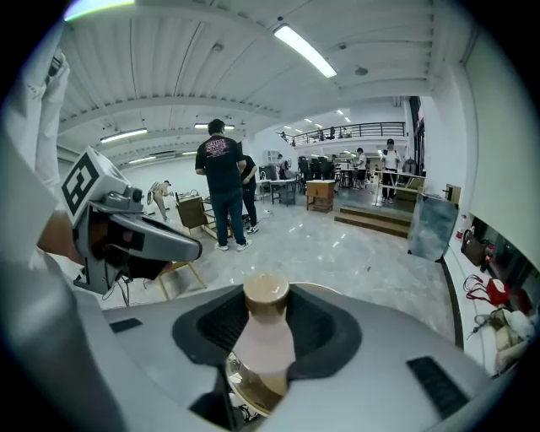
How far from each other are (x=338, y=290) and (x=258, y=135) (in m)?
5.508

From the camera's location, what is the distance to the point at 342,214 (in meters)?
2.482

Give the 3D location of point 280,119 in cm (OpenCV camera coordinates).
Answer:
(33.5, -311.1, 329.9)

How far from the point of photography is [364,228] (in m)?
2.021

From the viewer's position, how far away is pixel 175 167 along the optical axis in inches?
180.17

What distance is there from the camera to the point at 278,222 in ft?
8.765

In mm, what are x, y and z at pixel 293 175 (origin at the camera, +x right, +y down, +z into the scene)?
(818, -1565, 4251)

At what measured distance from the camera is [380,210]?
2165 mm

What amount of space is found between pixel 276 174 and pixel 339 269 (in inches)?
163.14

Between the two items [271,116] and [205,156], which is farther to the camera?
[271,116]

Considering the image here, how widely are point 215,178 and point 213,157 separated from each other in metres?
0.255

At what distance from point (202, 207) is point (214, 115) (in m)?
2.711

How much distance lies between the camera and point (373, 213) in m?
2.138

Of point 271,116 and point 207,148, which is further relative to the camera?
point 271,116

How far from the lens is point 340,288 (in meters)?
1.026

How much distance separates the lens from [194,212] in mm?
2204

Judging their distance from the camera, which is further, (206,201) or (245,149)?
(245,149)

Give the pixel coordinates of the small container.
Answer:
(265,337)
